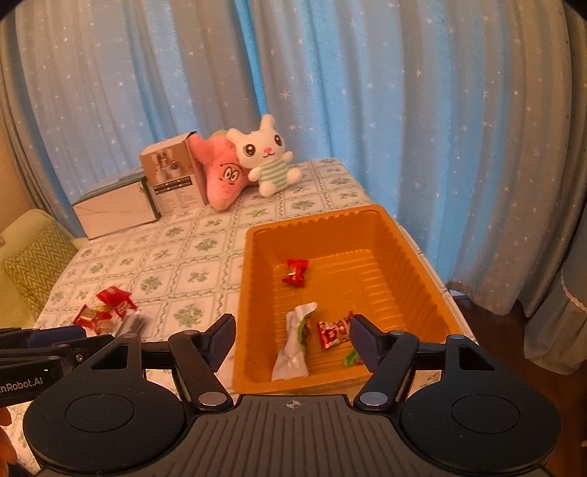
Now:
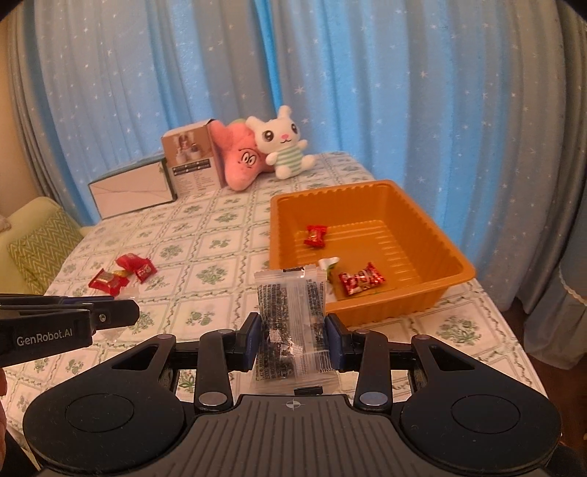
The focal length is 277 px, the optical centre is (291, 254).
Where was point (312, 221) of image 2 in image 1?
[293, 254]
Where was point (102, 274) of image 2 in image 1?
[85, 311]
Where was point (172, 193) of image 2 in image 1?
[154, 213]
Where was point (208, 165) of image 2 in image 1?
[189, 183]
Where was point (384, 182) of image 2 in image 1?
[372, 208]
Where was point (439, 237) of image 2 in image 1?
[427, 288]
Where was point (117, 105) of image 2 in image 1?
[101, 116]
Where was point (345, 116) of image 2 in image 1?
[335, 120]
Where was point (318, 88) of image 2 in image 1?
[305, 92]
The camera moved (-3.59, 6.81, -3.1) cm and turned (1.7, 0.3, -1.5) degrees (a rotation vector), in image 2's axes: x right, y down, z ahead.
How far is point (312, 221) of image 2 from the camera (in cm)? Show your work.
Same point in image 1: (293, 254)
Lens distortion: small
Corrected for the turn = (293, 254) rotated by (-1.7, -0.3, 1.5) degrees = (291, 262)
Parallax in y = 262 − 221 = 41 px
Pixels from centre = 262 − 254 = 8 px
Depth = (focal length × move down − pixels from centre × move ahead) / parallax = (277 × 6.81 − 8 × (-3.1)) / 41 = (1886.37 − (-24.8)) / 41 = 1911.17 / 41 = 46.6 cm
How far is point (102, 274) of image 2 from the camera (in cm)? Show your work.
Same point in image 1: (85, 311)
Lens distortion: too large to triangulate
Depth ≈ 41.1 cm
